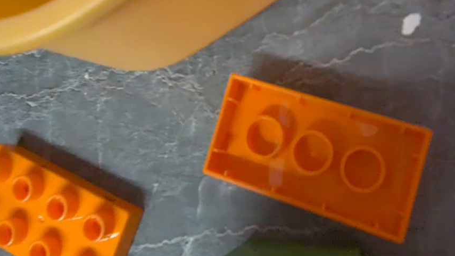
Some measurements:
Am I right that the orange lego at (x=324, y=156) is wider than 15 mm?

yep

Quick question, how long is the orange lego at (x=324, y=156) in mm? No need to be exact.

about 63 mm

